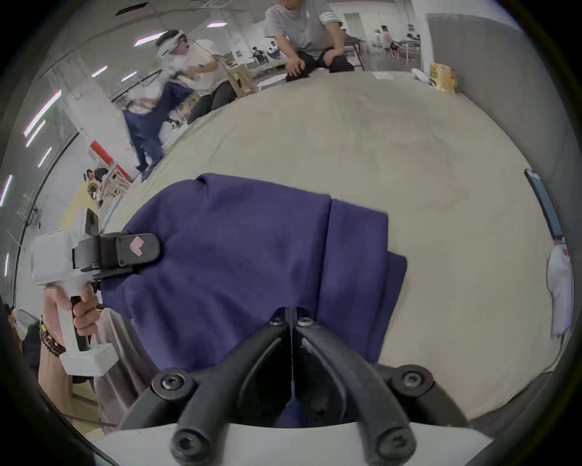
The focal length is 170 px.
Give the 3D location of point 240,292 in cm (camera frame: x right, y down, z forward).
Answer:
(-5.7, 6.6, 18.2)

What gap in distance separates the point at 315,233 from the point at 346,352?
136 mm

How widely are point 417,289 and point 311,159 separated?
236mm

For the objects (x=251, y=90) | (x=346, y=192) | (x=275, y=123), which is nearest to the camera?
(x=346, y=192)

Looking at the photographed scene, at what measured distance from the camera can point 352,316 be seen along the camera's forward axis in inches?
5.52

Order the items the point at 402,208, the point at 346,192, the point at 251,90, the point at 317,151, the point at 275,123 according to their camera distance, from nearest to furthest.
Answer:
the point at 402,208 → the point at 346,192 → the point at 317,151 → the point at 275,123 → the point at 251,90

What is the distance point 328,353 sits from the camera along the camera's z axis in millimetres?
61

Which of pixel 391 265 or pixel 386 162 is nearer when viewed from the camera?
pixel 391 265

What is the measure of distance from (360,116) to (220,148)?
0.36 meters

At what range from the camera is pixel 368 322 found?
134 mm

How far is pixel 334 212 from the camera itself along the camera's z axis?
196mm

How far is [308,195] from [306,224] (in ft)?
0.15

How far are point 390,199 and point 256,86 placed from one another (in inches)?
62.21

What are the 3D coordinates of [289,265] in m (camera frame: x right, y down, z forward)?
(-0.002, 0.033, 0.180)

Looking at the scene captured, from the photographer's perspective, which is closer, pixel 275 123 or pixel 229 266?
pixel 229 266

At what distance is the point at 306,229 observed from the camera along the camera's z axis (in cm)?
19.3

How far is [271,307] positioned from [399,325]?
4.95 inches

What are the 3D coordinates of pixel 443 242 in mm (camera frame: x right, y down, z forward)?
(165, 10, 139)

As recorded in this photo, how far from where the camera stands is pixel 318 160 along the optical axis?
257 millimetres

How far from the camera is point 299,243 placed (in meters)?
0.19

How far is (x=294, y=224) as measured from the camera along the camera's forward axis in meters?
0.20

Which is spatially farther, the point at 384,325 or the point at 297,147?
the point at 297,147

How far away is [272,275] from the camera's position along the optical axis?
0.598 feet
